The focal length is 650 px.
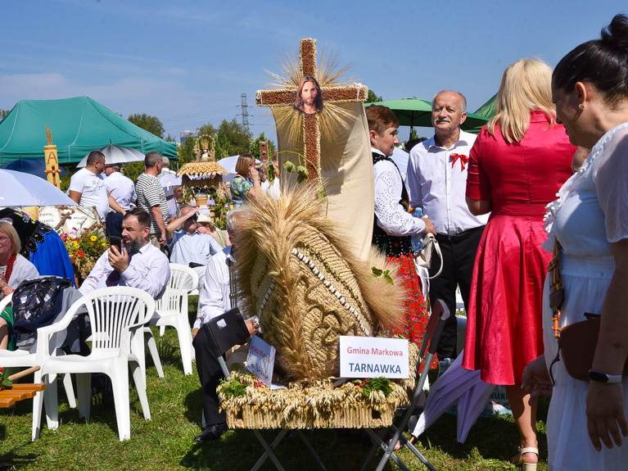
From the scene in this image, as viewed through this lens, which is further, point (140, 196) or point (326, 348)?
point (140, 196)

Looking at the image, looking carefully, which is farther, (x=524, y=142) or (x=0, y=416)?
(x=0, y=416)

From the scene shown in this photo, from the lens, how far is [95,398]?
5730 mm

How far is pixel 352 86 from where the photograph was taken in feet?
8.82

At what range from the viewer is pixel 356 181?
301 centimetres

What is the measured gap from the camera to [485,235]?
3.49 meters

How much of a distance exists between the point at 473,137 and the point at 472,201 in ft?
5.67

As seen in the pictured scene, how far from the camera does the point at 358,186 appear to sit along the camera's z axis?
3018 mm

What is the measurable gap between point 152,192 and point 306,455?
656cm

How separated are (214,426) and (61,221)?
5576mm

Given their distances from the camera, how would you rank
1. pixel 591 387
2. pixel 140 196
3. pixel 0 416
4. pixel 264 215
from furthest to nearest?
pixel 140 196 > pixel 0 416 > pixel 264 215 > pixel 591 387

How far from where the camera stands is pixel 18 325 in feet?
17.0

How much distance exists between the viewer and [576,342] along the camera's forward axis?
5.62ft

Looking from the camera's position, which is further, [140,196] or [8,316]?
[140,196]

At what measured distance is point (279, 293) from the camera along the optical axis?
105 inches

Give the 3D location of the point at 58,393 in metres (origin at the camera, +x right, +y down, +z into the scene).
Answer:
(-2.30, 1.42, 5.88)

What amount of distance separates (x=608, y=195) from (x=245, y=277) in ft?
5.45

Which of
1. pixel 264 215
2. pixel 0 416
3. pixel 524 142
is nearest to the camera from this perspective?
pixel 264 215

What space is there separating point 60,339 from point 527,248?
370 cm

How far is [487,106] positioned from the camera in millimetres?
16266

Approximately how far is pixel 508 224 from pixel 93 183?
7952 millimetres

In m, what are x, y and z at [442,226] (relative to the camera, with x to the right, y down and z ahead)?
(0.96, -0.07, 4.90)

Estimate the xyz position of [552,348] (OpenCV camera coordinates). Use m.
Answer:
(0.71, 0.34, 1.95)
